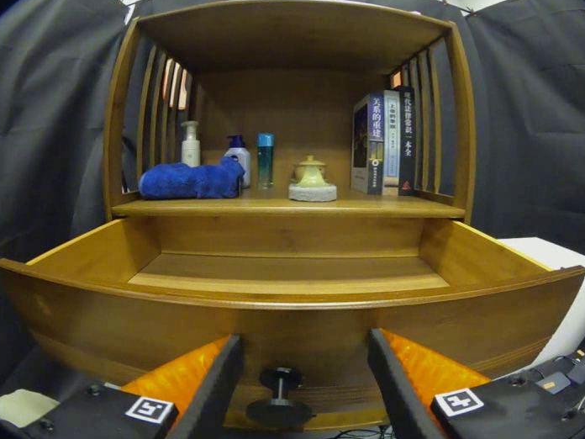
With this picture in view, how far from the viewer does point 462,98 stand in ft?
1.09

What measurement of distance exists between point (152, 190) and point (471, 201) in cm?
51.4

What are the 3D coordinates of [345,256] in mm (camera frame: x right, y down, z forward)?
(93, 76, 479)

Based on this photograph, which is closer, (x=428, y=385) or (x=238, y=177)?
(x=428, y=385)

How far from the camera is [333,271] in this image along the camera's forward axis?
425mm

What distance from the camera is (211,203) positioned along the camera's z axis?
1.320 feet

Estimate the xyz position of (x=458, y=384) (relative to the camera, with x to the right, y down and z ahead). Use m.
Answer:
(0.063, 0.072, 0.072)

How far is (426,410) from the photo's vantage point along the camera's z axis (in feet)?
0.20

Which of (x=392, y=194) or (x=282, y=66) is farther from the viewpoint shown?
(x=282, y=66)

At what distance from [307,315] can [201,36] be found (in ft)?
1.98

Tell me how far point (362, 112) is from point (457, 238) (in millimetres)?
397

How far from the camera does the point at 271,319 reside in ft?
0.45

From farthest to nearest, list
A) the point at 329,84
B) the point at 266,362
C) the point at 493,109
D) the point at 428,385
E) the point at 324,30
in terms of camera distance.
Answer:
the point at 493,109, the point at 329,84, the point at 324,30, the point at 266,362, the point at 428,385

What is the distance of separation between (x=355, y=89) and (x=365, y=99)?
158 millimetres

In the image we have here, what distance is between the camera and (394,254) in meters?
0.48

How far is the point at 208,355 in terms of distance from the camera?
0.12 metres

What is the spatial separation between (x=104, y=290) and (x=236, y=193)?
355 millimetres

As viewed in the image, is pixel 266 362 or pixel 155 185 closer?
pixel 266 362

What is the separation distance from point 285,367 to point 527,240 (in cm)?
84.1

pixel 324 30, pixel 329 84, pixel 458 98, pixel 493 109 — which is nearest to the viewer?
pixel 458 98

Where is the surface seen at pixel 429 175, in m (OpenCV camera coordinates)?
(0.272, -0.104, 0.498)

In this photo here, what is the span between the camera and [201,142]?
68.8 centimetres

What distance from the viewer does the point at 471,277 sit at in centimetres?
30.2
